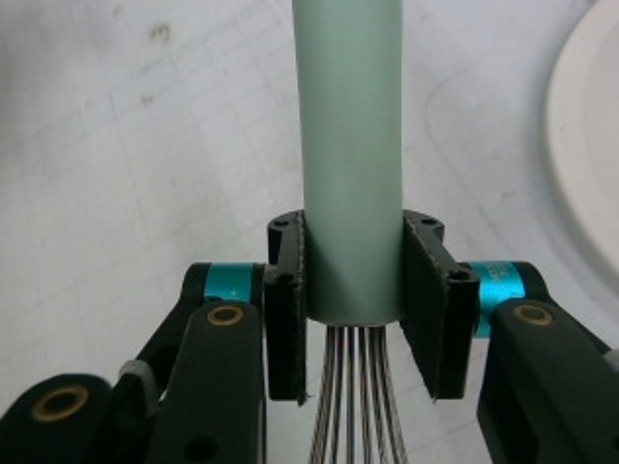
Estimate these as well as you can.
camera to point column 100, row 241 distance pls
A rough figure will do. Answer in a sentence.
It's 24 cm away.
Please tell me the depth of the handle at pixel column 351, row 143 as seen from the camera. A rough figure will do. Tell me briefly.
About 9 cm.
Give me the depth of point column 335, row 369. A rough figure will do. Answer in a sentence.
The camera is 9 cm from point column 335, row 369.
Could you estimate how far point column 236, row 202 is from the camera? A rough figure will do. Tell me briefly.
Somewhere near 22 cm.
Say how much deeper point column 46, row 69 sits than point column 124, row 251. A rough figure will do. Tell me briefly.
8 cm, approximately.
